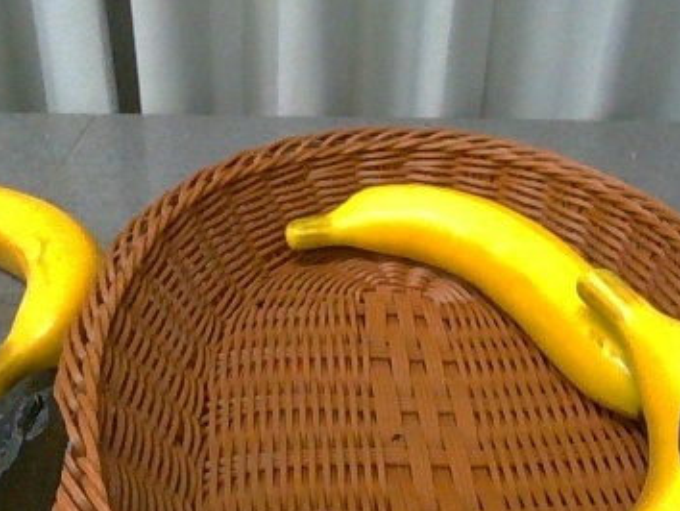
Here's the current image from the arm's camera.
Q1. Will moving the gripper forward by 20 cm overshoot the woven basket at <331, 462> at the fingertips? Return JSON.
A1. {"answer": true}

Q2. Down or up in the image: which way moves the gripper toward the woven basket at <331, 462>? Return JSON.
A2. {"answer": "down"}

